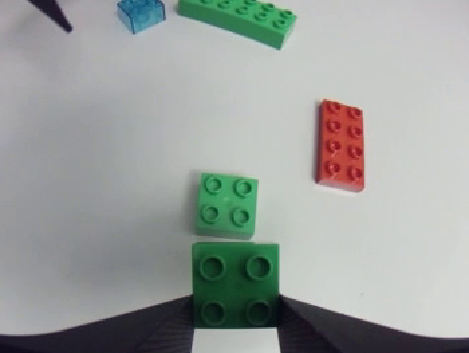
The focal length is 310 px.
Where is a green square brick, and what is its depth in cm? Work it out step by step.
Pixel: (227, 207)
Endpoints: (197, 203), (254, 209)
Span in the image = sqrt((254 - 197)^2 + (209 - 203)^2) = 57 px
Physical span ≈ 3.1 cm
Distance = focal length * physical span / span in the image = 310 * 3.1 / 57 = 16.9 cm
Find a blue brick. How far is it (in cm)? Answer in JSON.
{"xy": [140, 10], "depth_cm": 19.2}
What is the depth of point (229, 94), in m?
0.201
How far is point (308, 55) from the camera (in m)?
0.219
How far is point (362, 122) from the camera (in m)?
0.198
